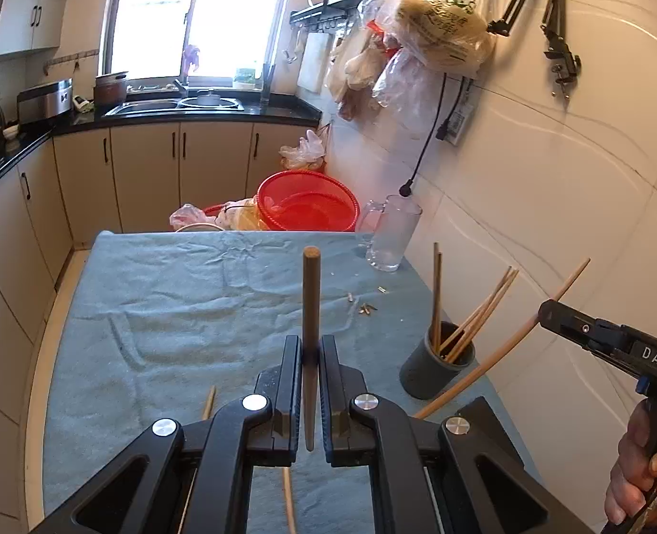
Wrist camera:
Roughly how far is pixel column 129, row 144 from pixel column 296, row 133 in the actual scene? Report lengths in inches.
34.1 in.
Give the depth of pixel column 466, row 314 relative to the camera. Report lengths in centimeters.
66.1 cm.
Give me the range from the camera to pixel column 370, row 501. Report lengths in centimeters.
26.7 cm.
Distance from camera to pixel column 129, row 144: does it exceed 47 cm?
Yes.
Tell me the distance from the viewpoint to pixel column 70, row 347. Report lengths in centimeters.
29.1 cm.
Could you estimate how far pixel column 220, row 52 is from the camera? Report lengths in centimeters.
143.0 cm.
